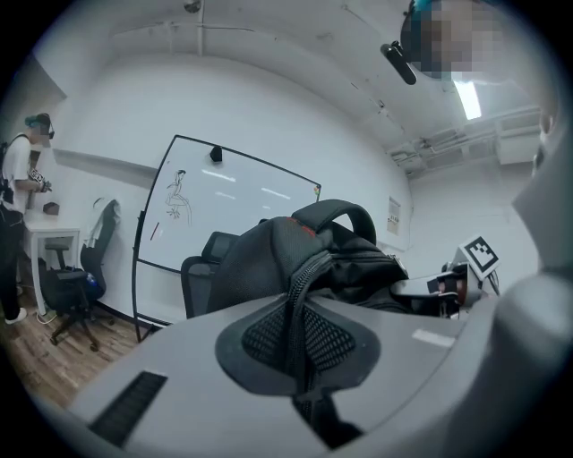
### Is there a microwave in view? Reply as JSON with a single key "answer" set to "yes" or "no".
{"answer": "no"}

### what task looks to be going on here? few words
Handling a bag on a table

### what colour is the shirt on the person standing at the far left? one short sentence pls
The shirt is white.

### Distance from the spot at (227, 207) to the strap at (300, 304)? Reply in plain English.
The distance of the strap at (300, 304) from the spot at (227, 207) is about 34.7 inches.

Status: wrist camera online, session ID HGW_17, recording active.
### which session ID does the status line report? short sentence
The session ID is HGW_17.

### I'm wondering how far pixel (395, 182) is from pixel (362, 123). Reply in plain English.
The distance from pixel (362, 123) to pixel (395, 182) is 44.7 inches.

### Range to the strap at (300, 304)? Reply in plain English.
From where the picture was taken, the strap at (300, 304) is about 3.6 inches away.

